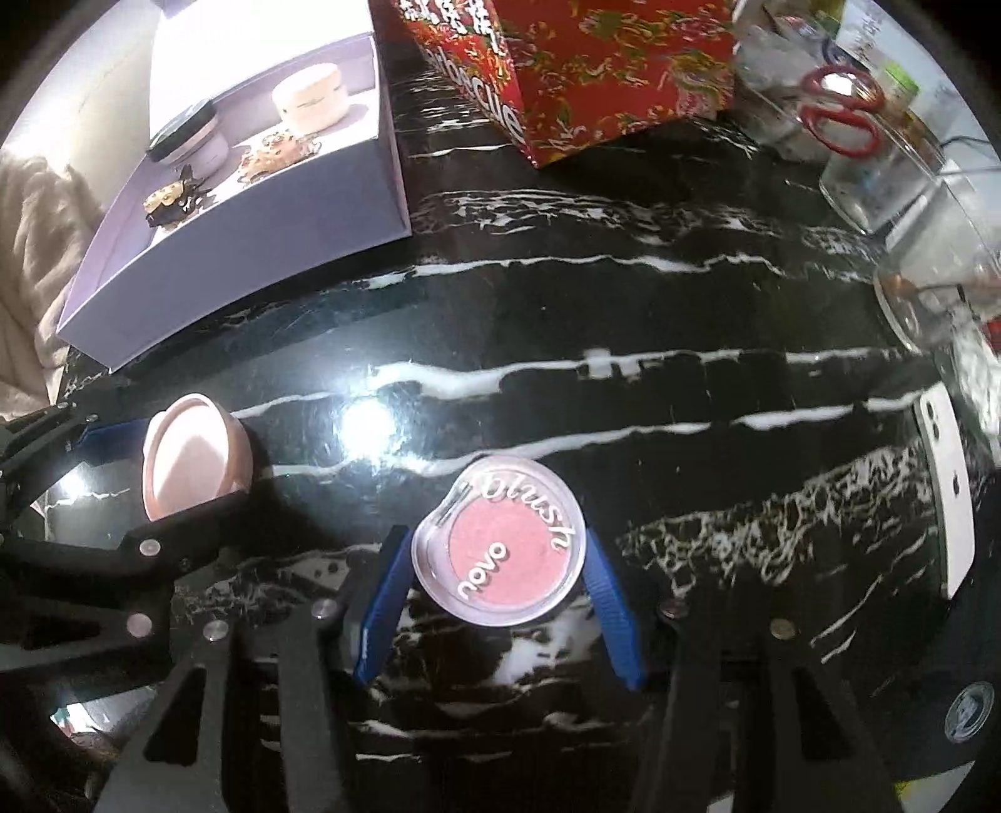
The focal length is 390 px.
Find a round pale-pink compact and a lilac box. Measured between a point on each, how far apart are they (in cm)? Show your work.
Round pale-pink compact: at (498, 554), depth ≈ 11.5 cm
Lilac box: at (283, 232), depth ≈ 13.5 cm
Difference across the image ≈ 15.8 cm
Depth difference = 13.5 - 11.5 = 2.0 cm
Total distance = sqrt(difference across the image^2 + depth difference^2) = sqrt(15.8^2 + 2.0^2) = 15.9 cm
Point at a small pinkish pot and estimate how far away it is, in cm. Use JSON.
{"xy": [196, 449], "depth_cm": 11.9}
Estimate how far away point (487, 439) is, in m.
0.14
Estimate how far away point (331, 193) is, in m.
0.13
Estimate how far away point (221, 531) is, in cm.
10.0
